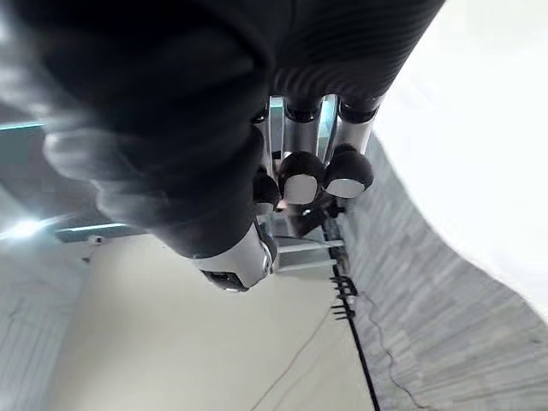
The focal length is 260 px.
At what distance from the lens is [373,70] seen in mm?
89

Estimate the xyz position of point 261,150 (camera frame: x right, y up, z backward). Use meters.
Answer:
(-0.002, 0.021, -0.083)

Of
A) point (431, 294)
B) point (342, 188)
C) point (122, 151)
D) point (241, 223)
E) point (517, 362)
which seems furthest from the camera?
point (431, 294)

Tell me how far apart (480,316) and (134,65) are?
4.648 feet

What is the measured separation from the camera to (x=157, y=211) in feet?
0.242

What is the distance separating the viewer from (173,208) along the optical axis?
2.85 inches

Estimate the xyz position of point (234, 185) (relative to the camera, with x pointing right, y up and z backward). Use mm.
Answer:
(-10, 9, -79)

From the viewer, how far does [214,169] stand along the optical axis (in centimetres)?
6.9

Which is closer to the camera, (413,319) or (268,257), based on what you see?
(268,257)

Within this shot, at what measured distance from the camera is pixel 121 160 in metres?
0.057

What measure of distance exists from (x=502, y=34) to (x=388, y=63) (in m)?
0.217

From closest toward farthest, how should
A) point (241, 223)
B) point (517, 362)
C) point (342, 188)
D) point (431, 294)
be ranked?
point (241, 223)
point (342, 188)
point (517, 362)
point (431, 294)

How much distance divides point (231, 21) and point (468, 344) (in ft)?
5.001

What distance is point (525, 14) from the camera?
0.622 ft

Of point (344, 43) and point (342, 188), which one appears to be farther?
point (342, 188)

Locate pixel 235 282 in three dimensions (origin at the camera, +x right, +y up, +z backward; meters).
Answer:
(-0.016, -0.036, -0.135)

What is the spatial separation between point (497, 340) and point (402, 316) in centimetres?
70.4

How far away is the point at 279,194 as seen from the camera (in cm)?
13.4

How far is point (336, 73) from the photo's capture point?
8.6 centimetres

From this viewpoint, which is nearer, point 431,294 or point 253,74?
point 253,74

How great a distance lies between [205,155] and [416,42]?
2.94 inches

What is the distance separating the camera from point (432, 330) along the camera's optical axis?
1.370m
